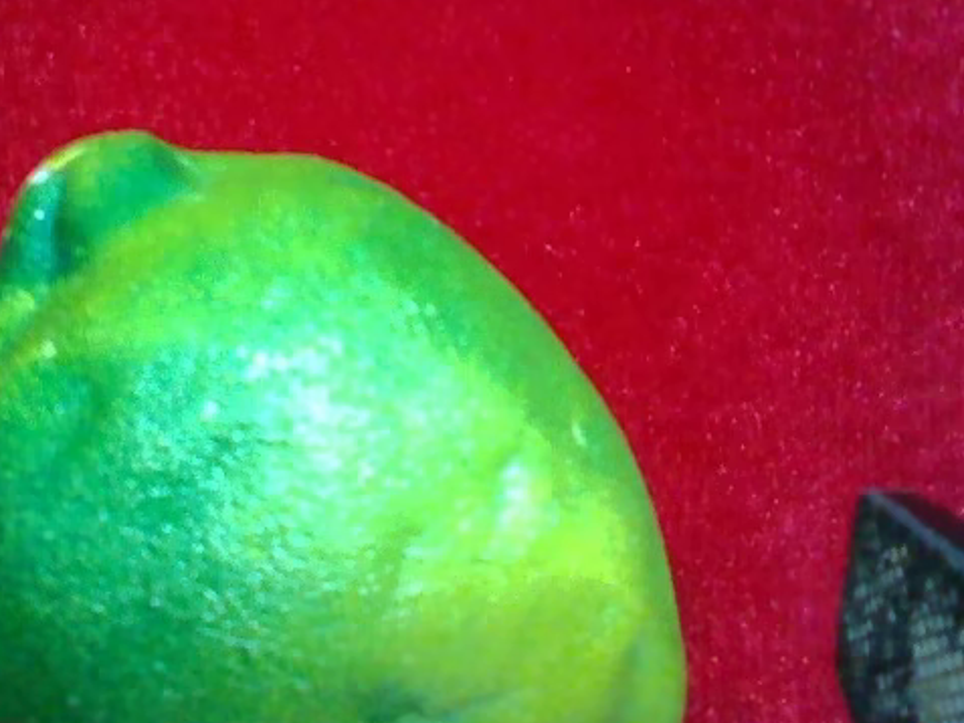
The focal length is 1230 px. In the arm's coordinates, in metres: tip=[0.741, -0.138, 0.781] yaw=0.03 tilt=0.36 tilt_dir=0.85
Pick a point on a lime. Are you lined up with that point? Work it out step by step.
Lime: pixel (290, 463)
Spot straight below the gripper: (388, 576)
Gap right in the image ≈ -0.014 m
Gap up in the image ≈ 0.019 m
Image right, in the arm's axes = (cos(yaw), sin(yaw)) = (cos(0.03), sin(0.03)) = (1.000, 0.030)
Image up, in the arm's axes = (-sin(yaw), cos(yaw)) = (-0.030, 1.000)
Move = gap right · image right + gap up · image up = -0.014 · (1.000, 0.030) + 0.019 · (-0.030, 1.000) = (-0.015, 0.019) m
Goal = tip + move = (0.741, -0.138) + (-0.015, 0.019) = (0.726, -0.119) m
Distance to move = √((-0.015)² + 0.019²) = 0.024 m
Lined up (within 0.02 m)? 0.024 ≥ 0.02, so no
